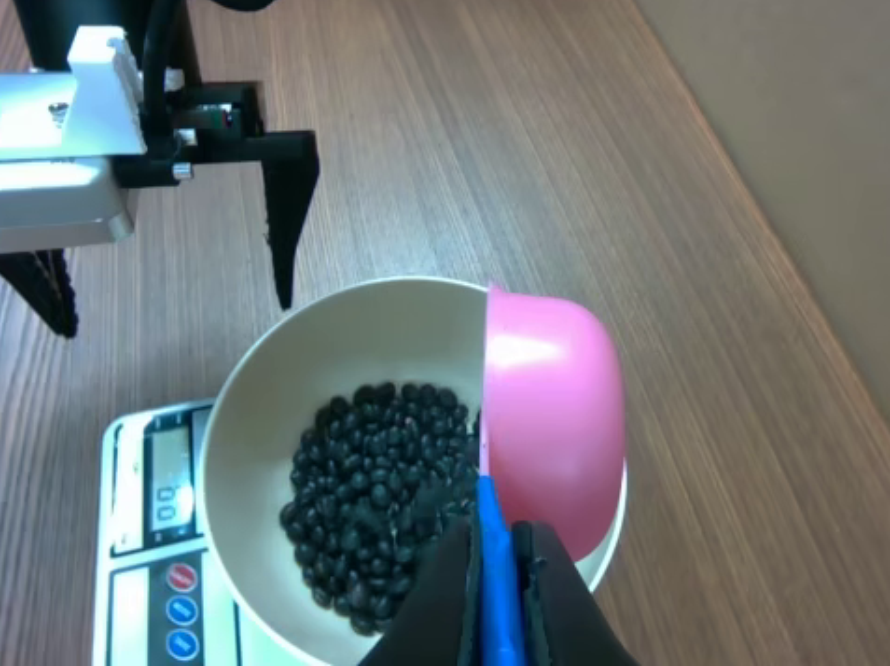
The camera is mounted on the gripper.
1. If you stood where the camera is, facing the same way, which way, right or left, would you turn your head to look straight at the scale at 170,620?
left
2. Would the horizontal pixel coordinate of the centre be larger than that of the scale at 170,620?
yes
